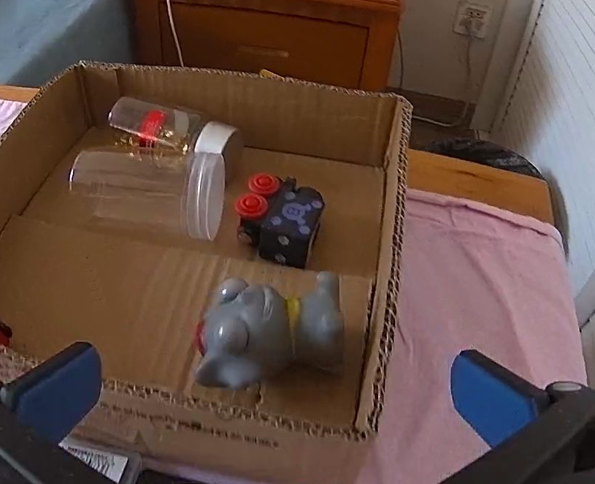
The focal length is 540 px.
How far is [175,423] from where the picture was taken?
202 millimetres

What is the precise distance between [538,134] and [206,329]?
3.226ft

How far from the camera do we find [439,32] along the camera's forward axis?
1224 mm

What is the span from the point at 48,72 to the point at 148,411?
67.6 centimetres

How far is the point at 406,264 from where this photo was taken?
35.0cm

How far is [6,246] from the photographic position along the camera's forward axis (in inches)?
12.38

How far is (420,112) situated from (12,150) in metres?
1.228

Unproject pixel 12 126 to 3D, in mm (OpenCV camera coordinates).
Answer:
(-185, -75, 314)

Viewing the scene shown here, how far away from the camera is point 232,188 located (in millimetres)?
371

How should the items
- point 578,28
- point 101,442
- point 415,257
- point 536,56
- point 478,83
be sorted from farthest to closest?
point 478,83 → point 536,56 → point 578,28 → point 415,257 → point 101,442

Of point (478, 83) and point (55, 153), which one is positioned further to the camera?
point (478, 83)

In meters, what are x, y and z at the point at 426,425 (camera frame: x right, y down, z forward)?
(0.070, 0.098, 0.275)

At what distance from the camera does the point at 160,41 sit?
0.918 m

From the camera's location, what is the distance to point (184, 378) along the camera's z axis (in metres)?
0.269

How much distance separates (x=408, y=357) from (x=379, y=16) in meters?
0.685

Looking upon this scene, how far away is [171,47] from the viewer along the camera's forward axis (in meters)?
0.932

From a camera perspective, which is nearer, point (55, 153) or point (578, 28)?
point (55, 153)

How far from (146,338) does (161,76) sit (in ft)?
0.633

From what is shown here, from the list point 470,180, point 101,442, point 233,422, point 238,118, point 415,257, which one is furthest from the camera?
point 470,180

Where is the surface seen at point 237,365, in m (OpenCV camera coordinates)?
(-0.026, 0.055, 0.236)

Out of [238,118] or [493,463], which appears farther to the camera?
[238,118]

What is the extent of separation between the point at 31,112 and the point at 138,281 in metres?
0.143

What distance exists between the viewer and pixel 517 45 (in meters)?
1.174
